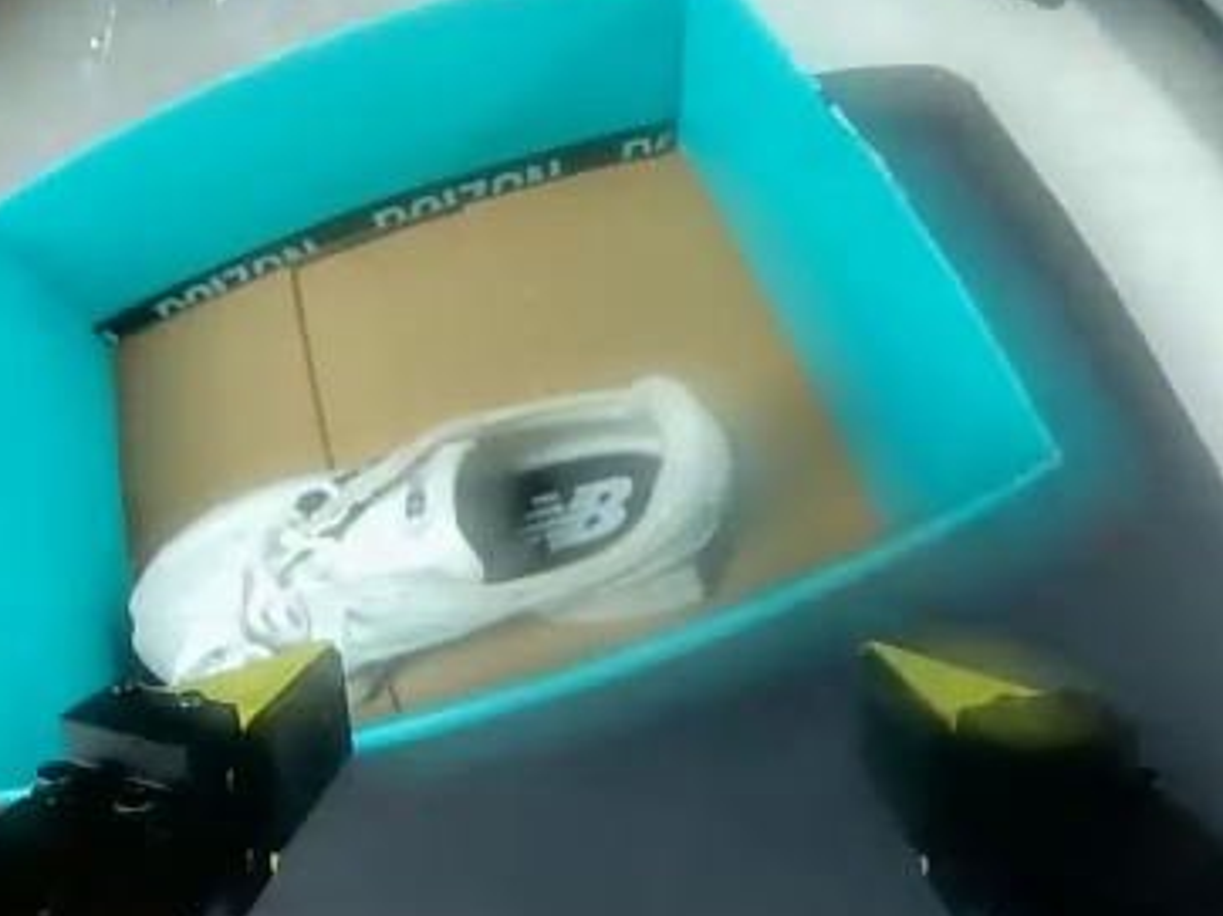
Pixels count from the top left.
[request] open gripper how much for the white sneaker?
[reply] ~0.073m
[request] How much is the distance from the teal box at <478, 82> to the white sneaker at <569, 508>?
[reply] ~0.215m
